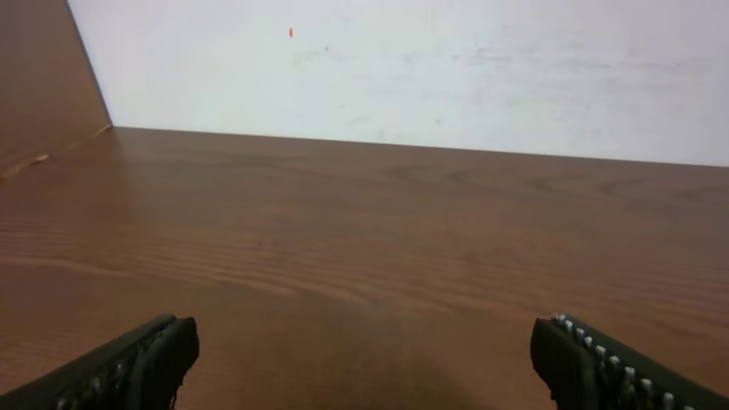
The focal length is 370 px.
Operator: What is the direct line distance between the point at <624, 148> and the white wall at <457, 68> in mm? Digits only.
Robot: 292
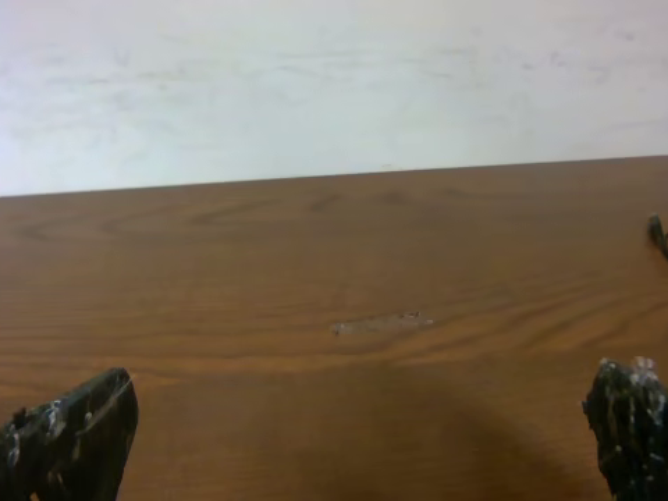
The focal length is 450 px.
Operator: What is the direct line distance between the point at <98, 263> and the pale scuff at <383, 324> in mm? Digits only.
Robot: 299
